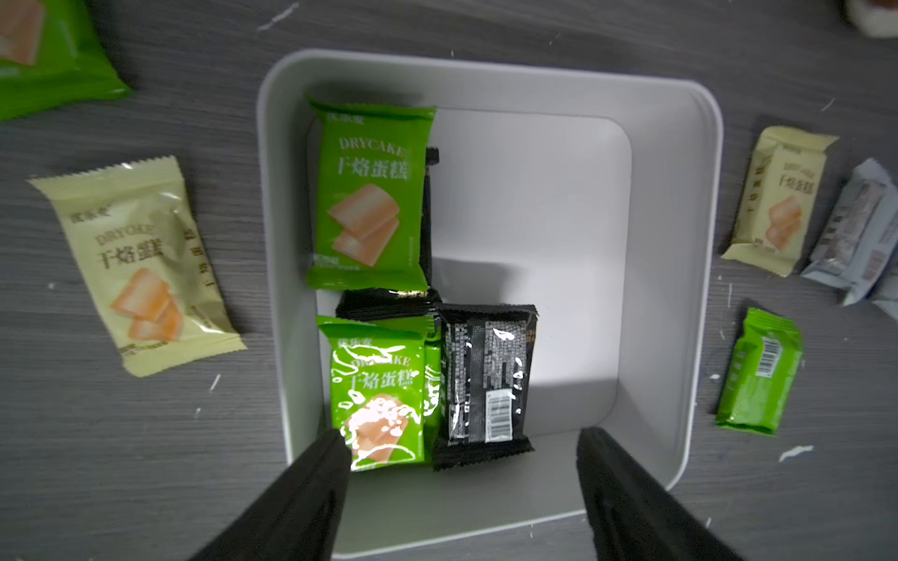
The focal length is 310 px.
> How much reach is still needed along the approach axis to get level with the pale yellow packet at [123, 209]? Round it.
To be level with the pale yellow packet at [123, 209], the gripper must still advance 7 cm.
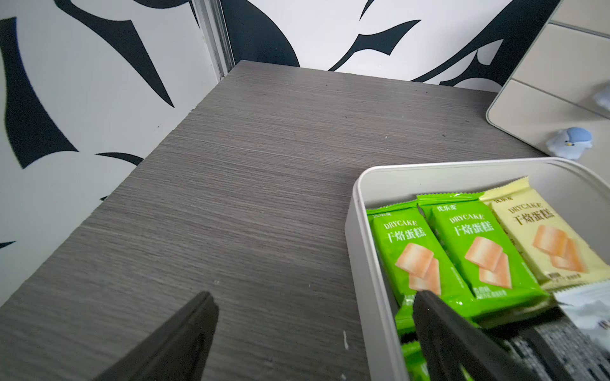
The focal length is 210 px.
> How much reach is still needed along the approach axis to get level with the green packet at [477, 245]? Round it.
To be level with the green packet at [477, 245], the gripper must still advance 5 cm.
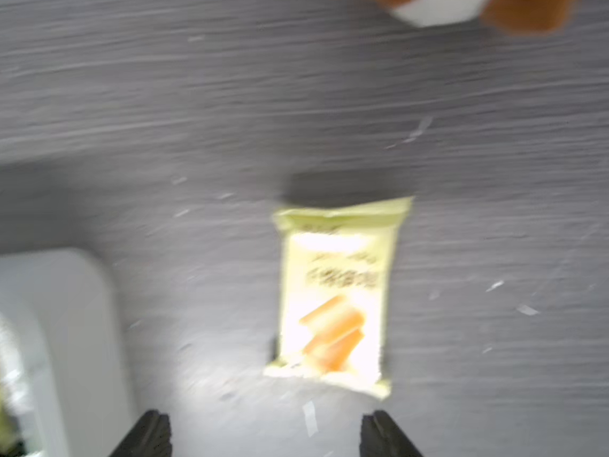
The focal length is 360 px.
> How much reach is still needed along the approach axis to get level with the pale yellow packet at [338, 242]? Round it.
To be level with the pale yellow packet at [338, 242], the gripper must still advance 7 cm.
